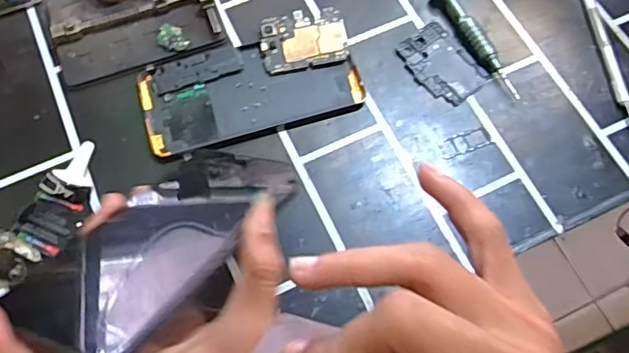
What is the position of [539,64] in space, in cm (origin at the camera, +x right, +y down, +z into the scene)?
(17.6, -8.9, 44.1)

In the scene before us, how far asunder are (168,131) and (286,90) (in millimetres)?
93

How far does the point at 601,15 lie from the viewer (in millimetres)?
451

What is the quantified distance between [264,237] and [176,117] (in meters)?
0.167

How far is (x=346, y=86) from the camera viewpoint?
0.423m

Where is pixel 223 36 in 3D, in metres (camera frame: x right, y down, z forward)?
(-0.072, -0.111, 0.431)

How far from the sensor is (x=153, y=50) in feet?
1.384

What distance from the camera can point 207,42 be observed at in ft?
1.388

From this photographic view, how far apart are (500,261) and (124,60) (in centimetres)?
32.2

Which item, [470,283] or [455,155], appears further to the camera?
[455,155]

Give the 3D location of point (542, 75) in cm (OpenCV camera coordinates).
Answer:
(17.7, -8.0, 43.7)

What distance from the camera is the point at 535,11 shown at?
0.455 meters

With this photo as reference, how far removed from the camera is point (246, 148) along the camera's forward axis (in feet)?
1.325

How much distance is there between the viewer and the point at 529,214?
0.401 metres

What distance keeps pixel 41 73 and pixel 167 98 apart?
0.336 ft

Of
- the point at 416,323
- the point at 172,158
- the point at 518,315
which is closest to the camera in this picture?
the point at 416,323

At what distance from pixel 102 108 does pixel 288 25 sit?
0.155 metres

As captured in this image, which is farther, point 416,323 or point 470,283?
point 470,283

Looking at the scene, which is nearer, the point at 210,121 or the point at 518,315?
the point at 518,315

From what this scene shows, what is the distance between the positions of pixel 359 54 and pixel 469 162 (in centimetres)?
11.5

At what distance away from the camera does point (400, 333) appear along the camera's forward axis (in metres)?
0.177

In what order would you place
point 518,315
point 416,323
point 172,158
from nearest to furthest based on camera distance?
point 416,323 < point 518,315 < point 172,158

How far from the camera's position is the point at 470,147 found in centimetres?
41.3
